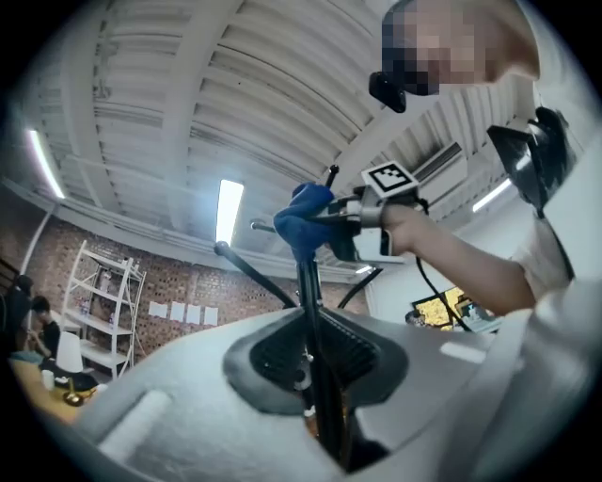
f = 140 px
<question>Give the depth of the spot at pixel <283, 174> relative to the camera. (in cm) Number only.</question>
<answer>152.8</answer>
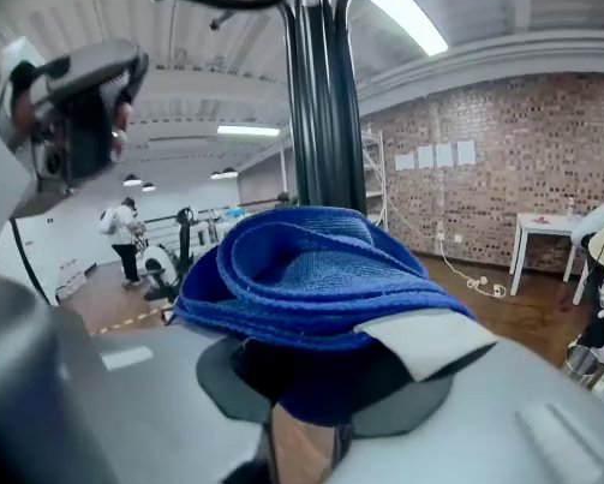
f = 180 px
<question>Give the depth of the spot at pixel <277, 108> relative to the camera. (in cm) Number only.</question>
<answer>306.5</answer>
